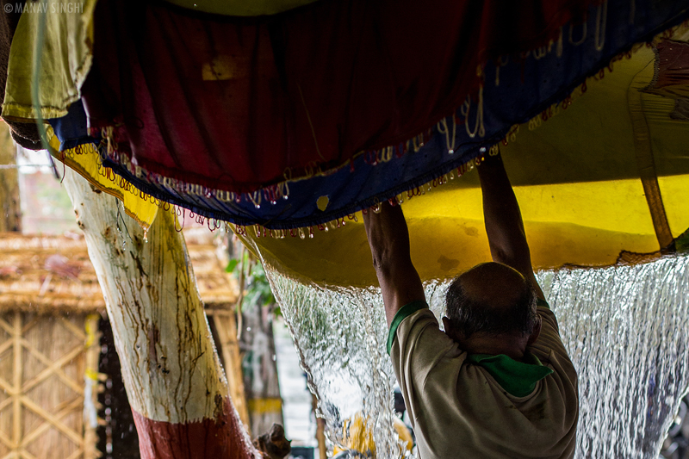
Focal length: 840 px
distance camera the man at 478,342
Report lengths in m. Tell me briefly. Answer: Looks like 1.52 m.
For the log: distance between the olive green shirt at 485,393 and the man at 478,342 (m)? Tell me briefly. Answer: Estimated: 0.10 m.
